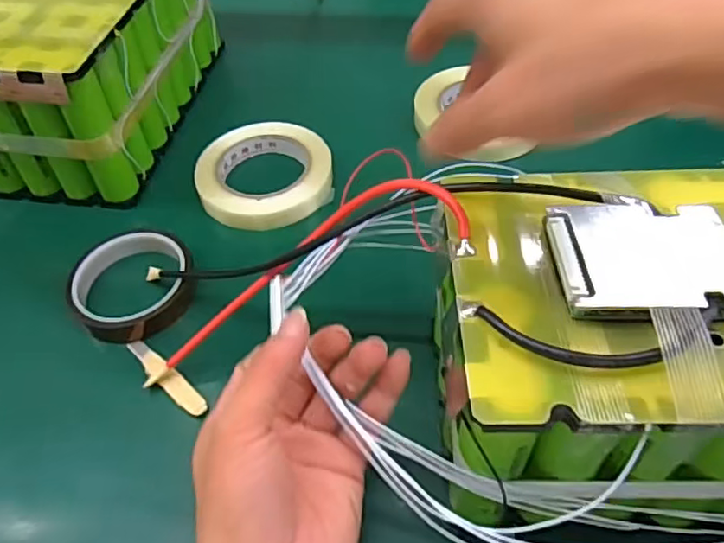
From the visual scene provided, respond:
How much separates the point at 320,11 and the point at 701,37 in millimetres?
656

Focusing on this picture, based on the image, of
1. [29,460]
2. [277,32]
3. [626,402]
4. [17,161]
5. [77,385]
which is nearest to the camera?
[626,402]

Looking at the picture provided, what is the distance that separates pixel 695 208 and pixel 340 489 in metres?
0.215

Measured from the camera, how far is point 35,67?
0.406m

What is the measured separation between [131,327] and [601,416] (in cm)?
32.9

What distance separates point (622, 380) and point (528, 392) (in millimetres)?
38

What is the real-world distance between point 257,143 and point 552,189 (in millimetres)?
322

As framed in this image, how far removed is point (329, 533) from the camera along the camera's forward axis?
0.268 metres

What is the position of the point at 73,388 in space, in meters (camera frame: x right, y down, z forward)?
(-0.203, 0.080, 0.423)

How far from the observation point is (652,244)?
273 millimetres

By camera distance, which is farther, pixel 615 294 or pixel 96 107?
pixel 96 107

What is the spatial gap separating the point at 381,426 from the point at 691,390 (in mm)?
135

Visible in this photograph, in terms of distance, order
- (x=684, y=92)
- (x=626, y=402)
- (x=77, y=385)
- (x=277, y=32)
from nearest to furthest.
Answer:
(x=684, y=92) → (x=626, y=402) → (x=77, y=385) → (x=277, y=32)

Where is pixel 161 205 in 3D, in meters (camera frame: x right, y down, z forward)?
(-0.185, -0.063, 0.533)

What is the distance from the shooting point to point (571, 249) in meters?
0.272

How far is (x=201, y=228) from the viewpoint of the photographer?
53.7 cm

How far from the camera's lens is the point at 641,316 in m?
0.254

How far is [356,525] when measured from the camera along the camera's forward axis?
0.281m

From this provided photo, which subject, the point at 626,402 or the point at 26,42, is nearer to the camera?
the point at 626,402

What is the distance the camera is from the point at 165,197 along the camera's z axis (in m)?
0.537

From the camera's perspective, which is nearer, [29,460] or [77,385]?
[29,460]

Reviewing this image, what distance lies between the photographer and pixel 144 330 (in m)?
0.438

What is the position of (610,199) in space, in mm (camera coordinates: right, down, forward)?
(124, -37, 291)
